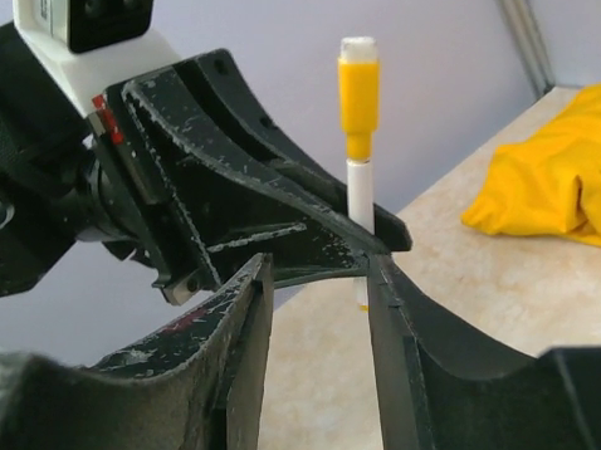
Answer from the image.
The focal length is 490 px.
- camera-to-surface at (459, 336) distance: 8.7 cm
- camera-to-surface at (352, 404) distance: 53.5 cm
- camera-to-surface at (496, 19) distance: 79.5 cm
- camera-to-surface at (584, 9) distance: 69.0 cm
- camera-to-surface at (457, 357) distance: 7.6 cm
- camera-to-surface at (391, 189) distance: 82.8 cm
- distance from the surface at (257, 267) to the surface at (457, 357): 7.0 cm
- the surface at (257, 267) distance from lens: 13.6 cm
